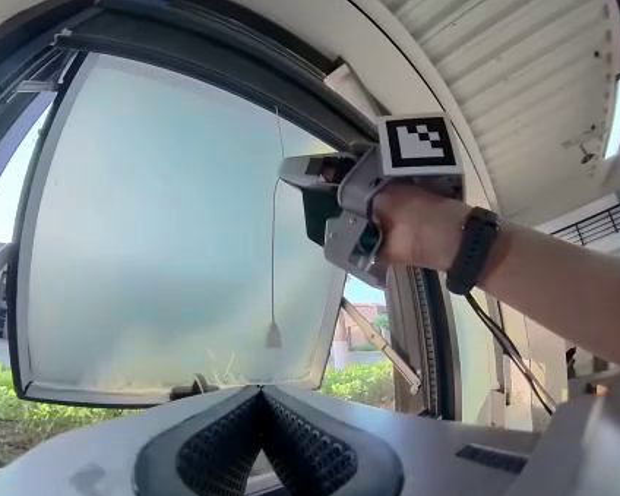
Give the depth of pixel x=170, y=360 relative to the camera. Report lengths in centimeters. Approx. 38.6 centimeters.
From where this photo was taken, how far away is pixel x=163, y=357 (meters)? Approx. 0.376 meters.
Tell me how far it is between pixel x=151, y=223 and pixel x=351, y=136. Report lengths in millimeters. Approx. 617 millimeters.
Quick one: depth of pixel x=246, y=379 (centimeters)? Approx. 50.8 centimeters.
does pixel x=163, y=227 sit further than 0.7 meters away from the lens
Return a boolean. False
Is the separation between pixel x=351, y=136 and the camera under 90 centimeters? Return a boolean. True
